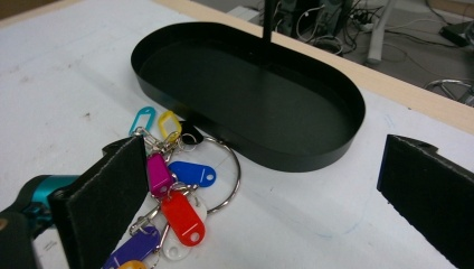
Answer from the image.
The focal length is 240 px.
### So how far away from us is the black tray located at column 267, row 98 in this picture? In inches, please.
Its depth is about 11.9 in.

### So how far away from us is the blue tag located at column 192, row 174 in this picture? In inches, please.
Its depth is about 8.9 in.

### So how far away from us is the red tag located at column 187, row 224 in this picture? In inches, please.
Its depth is about 7.4 in.

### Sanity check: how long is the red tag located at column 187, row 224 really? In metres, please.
My estimate is 0.043 m.

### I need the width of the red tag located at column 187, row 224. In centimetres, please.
The red tag located at column 187, row 224: about 2.1 cm.

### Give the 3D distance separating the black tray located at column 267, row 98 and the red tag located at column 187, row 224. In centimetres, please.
It's about 17.8 cm.

